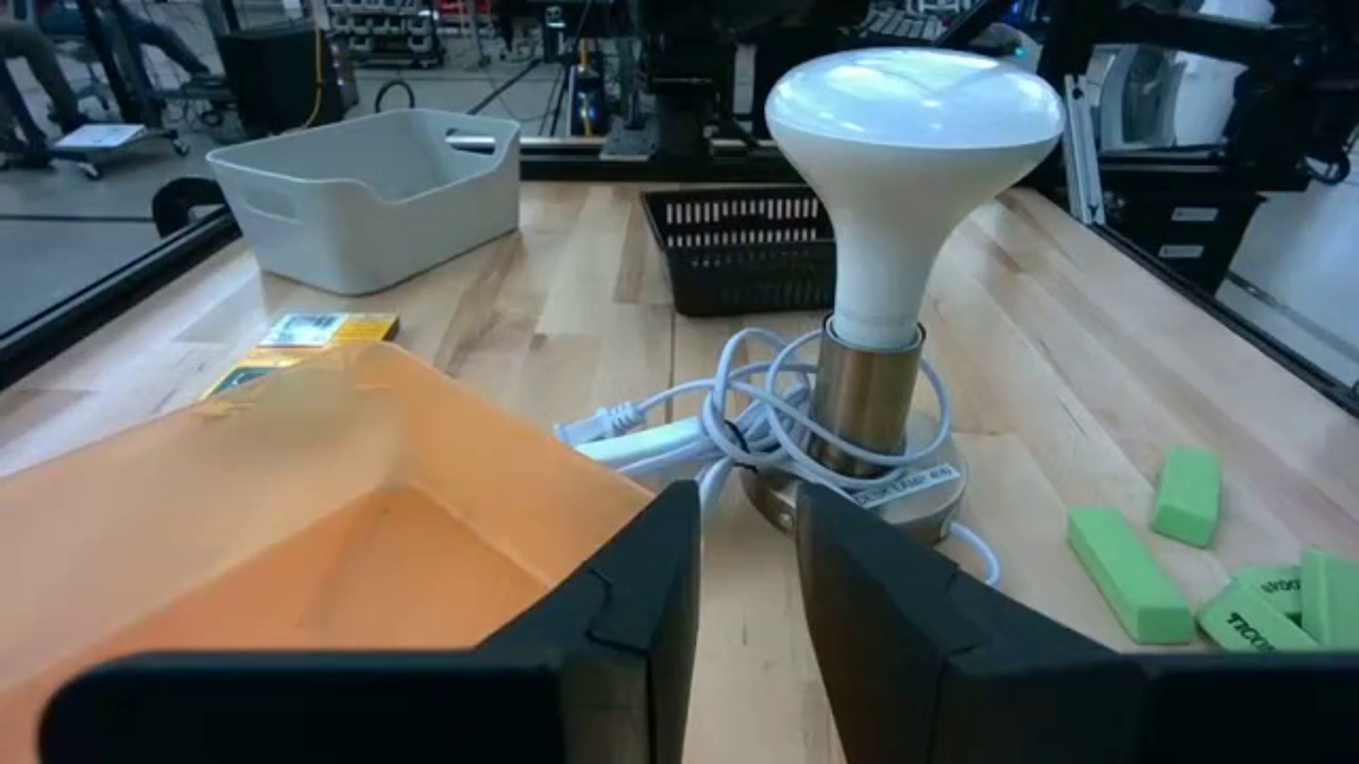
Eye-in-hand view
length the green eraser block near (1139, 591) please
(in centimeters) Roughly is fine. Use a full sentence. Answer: End to end, the green eraser block near (1139, 591) spans about 6 centimeters.
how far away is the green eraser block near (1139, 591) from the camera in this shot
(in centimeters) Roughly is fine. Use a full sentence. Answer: Relative to the camera, the green eraser block near (1139, 591) sits at a depth of 26 centimeters.
